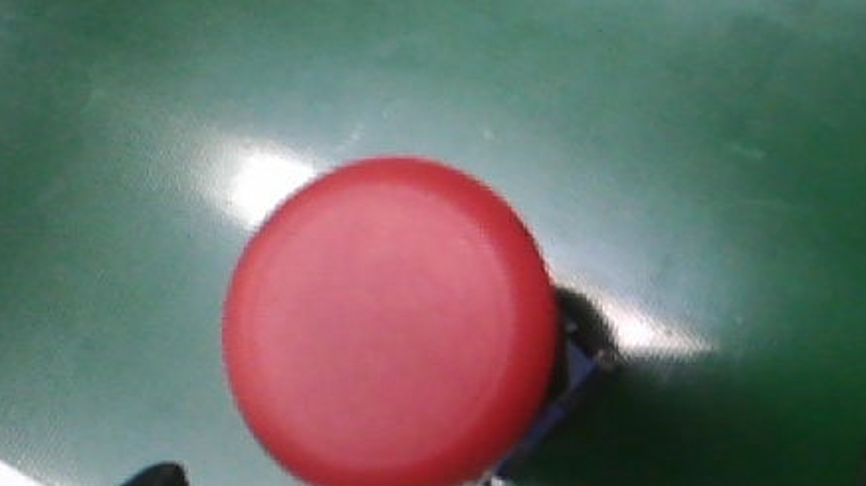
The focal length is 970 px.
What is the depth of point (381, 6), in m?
0.190
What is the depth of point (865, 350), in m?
0.170
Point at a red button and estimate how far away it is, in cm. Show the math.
Location: (393, 314)
Edges: (224, 329), (555, 329)
Size in pixels = 555 − 224 = 331 px
True size ≈ 3.1 cm
Distance = focal length × true size / size in pixels = 970 × 3.1 / 331 = 9.1 cm
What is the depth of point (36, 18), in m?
0.201
